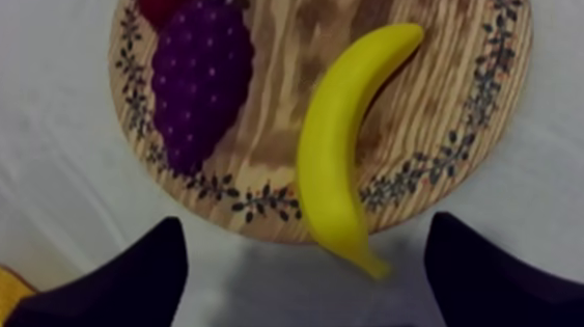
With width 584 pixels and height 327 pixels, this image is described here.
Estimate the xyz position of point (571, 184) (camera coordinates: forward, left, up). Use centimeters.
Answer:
(22.3, -18.9, -1.5)

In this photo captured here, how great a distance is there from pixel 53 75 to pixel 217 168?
0.234m

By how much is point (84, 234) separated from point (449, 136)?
0.320 metres

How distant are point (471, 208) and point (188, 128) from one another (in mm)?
195

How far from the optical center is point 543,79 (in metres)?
0.234

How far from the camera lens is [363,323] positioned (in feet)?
0.849

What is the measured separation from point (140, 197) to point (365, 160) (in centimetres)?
18.6

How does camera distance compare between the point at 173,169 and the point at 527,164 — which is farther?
the point at 173,169

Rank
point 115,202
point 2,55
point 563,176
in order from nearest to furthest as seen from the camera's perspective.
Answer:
point 563,176
point 115,202
point 2,55

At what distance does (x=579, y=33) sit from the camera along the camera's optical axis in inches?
8.88

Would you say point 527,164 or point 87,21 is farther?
point 87,21

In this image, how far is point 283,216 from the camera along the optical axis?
273 mm

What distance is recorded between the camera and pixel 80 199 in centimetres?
33.8

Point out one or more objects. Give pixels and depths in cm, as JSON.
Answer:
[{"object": "curved yellow toy banana", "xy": [329, 152], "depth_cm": 23.7}, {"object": "round wooden board", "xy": [452, 84], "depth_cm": 24.7}]

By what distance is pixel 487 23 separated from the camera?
0.790ft

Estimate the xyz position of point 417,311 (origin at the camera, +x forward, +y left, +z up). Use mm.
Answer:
(248, -84, -100)

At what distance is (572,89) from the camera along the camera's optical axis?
226mm

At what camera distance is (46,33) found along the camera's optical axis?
1.236 ft
